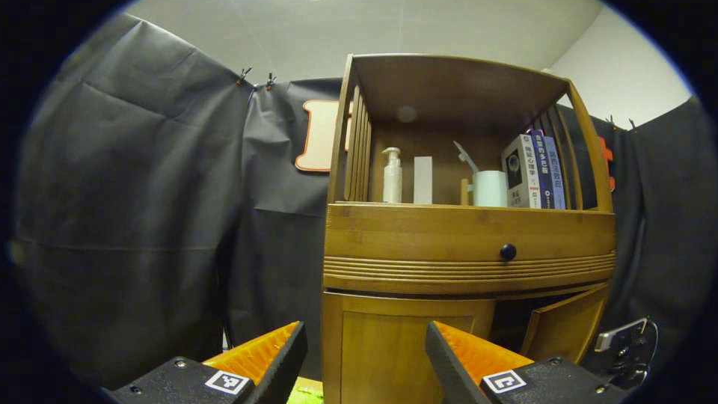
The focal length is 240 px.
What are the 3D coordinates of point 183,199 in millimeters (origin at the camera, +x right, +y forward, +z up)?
(-465, 512, 16)

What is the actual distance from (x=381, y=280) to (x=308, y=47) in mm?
2134

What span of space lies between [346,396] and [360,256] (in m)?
0.361

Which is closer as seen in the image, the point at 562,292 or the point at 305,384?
the point at 562,292

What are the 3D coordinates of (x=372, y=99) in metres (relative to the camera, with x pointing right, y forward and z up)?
(0.041, 0.679, 0.359)

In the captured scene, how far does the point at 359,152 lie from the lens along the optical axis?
2.024 ft

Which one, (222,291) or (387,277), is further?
(222,291)

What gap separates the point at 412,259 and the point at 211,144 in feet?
2.267

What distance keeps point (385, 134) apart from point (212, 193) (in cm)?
59.8

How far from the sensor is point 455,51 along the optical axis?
1.464 m

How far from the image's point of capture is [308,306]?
2.347 feet

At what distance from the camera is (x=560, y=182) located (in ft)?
1.512

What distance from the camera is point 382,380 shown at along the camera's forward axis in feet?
1.068

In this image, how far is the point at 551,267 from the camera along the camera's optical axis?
0.277 meters

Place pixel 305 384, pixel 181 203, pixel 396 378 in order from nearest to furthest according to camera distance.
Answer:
pixel 396 378
pixel 181 203
pixel 305 384

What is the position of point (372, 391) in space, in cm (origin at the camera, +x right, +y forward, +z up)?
(2.4, 32.7, -41.8)

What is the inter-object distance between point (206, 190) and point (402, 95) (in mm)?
651

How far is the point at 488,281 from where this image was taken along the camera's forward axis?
29.6 cm

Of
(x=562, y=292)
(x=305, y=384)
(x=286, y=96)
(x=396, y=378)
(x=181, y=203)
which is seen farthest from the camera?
(x=286, y=96)

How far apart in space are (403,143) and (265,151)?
49.1 centimetres

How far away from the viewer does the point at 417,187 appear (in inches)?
25.45

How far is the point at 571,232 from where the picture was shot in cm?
27.8

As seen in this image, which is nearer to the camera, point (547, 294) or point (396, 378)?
point (547, 294)
